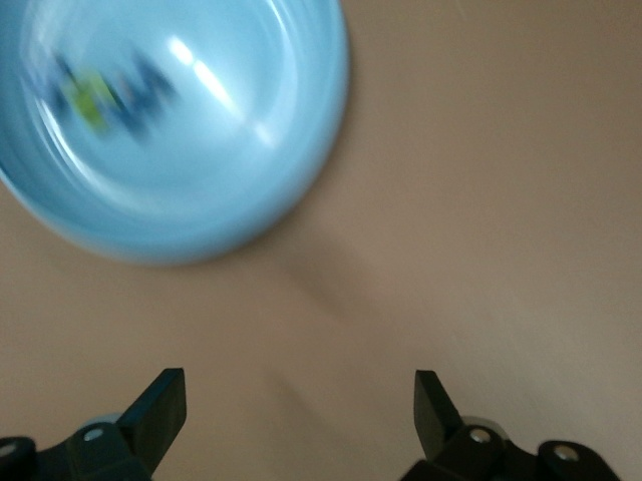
Input: sideways and vertical correction to aim the gripper at the blue plate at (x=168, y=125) (centimetres)? Answer in JSON. Positive means right and down.
Output: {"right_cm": -7.6, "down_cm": -12.3}
